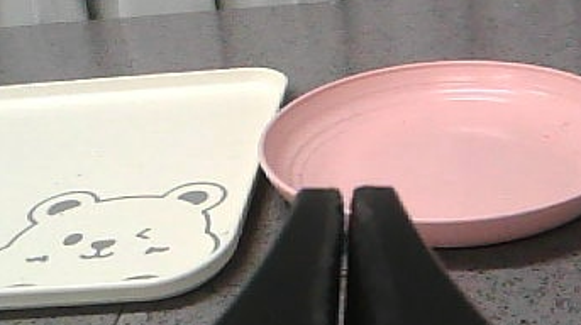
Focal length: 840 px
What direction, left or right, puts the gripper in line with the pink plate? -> right
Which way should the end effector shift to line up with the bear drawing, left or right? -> left
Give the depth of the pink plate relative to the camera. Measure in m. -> 0.457
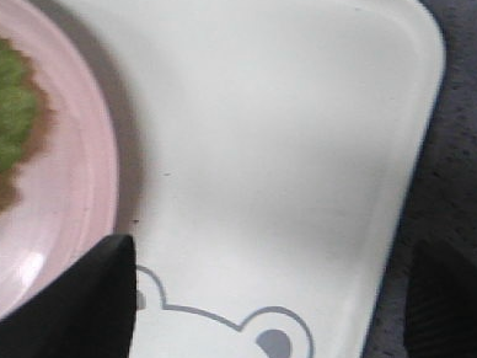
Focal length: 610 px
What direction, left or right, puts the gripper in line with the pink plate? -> left
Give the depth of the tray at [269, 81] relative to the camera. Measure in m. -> 0.286
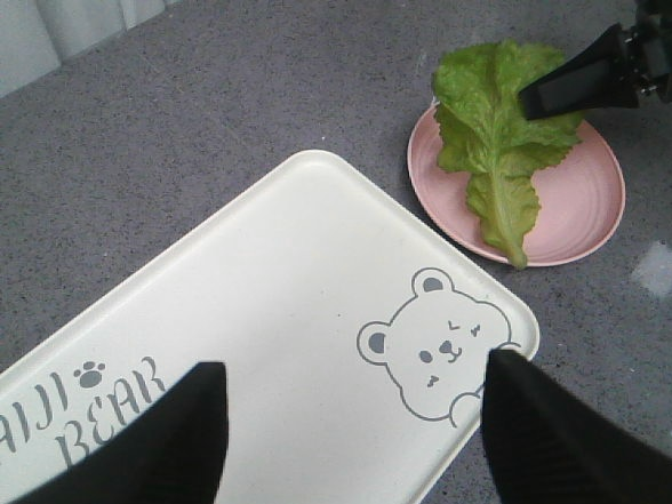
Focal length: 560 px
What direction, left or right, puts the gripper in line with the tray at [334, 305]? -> left
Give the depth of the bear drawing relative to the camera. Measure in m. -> 0.442
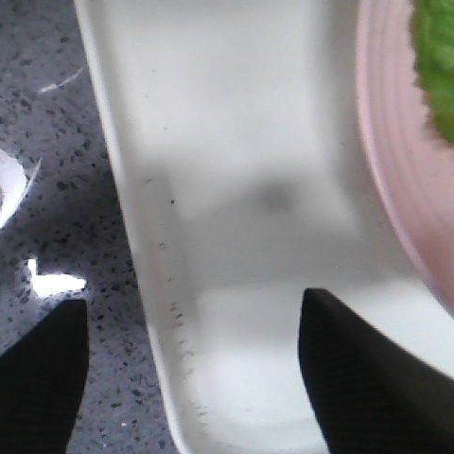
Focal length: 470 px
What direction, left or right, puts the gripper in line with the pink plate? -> right
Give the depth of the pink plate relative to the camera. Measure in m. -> 0.151
